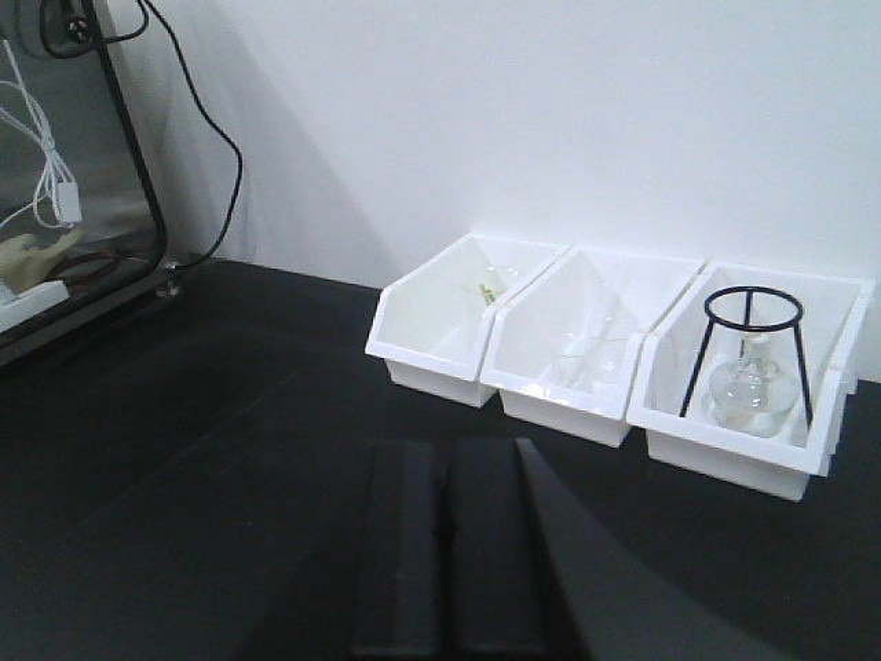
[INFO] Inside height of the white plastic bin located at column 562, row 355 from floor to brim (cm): 10.4
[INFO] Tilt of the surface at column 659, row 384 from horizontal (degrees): 83
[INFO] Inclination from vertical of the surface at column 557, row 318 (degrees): 3
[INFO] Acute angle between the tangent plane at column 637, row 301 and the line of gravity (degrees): 5
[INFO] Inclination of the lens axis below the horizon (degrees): 28
